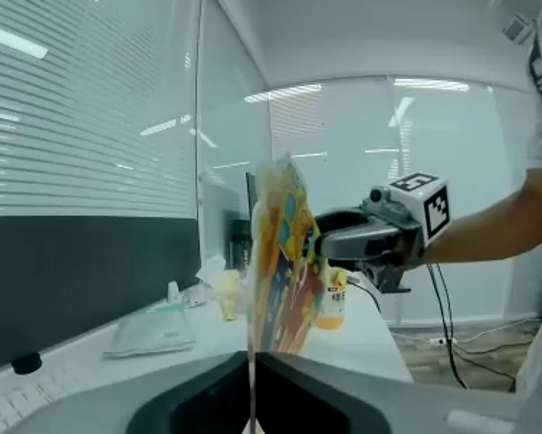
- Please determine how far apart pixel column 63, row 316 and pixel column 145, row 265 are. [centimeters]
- 24.3 centimeters
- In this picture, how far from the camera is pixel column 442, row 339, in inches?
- 56.8 inches
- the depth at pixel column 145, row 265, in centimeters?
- 50.4 centimeters
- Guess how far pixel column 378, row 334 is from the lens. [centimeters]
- 38.3 centimeters
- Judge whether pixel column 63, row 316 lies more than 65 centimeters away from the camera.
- nope
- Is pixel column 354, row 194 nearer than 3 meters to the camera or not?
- yep
